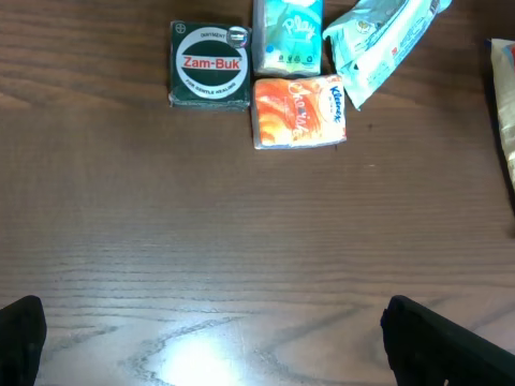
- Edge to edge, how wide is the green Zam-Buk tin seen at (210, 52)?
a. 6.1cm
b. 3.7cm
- a.
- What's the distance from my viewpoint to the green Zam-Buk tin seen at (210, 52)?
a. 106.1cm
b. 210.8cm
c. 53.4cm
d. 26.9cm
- d.
